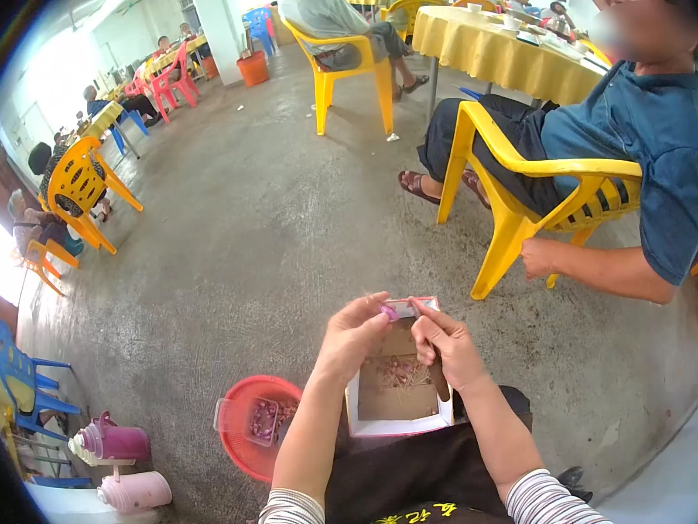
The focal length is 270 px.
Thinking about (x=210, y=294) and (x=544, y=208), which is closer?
(x=544, y=208)

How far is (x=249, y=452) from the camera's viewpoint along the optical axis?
0.685 m

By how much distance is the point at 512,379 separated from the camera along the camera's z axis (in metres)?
0.721

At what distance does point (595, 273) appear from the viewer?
0.971 ft

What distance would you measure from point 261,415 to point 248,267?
59.3cm

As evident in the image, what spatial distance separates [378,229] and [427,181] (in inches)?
11.78

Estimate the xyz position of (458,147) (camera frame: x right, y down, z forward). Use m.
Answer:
(0.318, -0.346, 0.696)

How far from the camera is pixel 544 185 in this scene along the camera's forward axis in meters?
0.472

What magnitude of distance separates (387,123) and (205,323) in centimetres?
134.2

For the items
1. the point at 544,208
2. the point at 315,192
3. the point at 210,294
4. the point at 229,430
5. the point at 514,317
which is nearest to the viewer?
the point at 544,208

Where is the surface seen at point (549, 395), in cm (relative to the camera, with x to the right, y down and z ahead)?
(69.7, 46.9, 65.8)

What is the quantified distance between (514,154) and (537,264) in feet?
0.735

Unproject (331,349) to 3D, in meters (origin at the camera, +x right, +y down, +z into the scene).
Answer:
(-0.024, 0.114, 0.337)

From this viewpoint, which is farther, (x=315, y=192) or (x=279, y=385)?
(x=315, y=192)

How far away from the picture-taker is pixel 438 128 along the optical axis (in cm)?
74.1

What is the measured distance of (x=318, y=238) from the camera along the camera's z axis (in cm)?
109.5

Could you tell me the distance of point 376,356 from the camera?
2.742 feet

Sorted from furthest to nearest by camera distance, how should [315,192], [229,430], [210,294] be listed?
[315,192] → [210,294] → [229,430]

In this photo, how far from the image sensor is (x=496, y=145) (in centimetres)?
44.4

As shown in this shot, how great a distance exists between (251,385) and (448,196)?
0.922 m

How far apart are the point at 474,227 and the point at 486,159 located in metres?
0.457

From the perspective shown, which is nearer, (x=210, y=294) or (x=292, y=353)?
(x=292, y=353)

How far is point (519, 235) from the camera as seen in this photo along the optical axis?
0.622m
